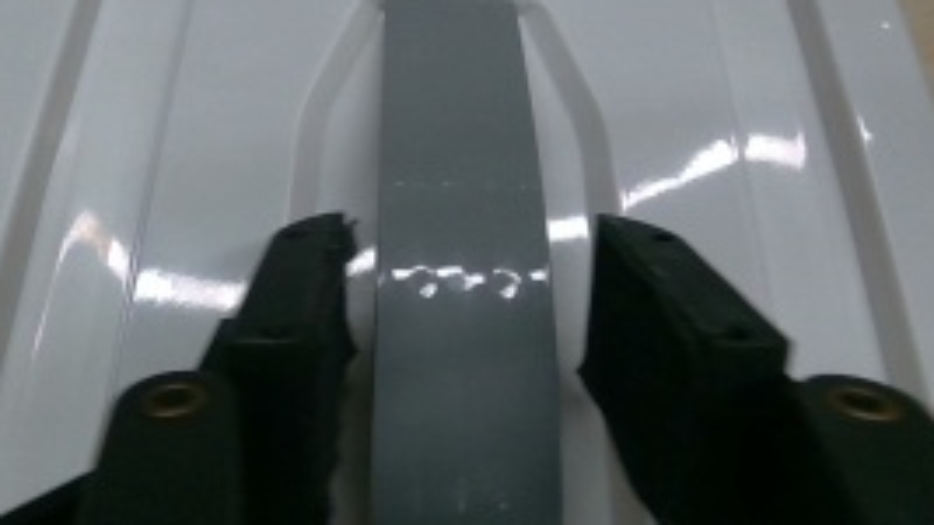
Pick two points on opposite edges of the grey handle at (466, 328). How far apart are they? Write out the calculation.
Physical span ≈ 2.2 cm
Edges: (376, 328), (554, 328)
Apparent span = 554 - 376 = 178 px
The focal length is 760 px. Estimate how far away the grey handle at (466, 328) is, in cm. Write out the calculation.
Depth = focal length · physical span / apparent span = 760 · 2.2 / 178 = 9.4 cm
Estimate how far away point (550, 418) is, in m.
0.09
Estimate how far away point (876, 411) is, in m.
0.07
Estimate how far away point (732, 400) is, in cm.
7.2
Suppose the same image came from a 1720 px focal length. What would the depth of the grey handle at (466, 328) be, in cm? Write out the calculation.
Depth = focal length · physical span / apparent span = 1720 · 2.2 / 178 = 21.3 cm
